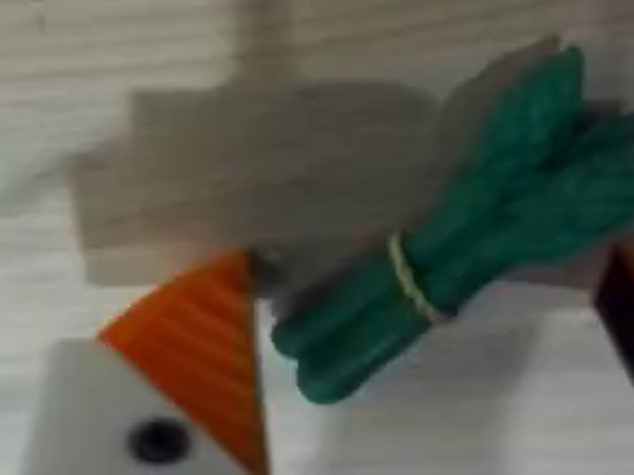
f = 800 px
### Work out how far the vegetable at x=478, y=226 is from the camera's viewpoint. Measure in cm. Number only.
16.7

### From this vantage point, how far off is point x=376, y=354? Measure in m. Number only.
0.185

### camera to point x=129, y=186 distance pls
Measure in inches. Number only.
6.9

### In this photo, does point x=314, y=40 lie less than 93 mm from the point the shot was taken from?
no

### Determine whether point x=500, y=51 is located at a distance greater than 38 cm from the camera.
no

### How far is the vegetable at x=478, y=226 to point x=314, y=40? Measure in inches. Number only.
2.0

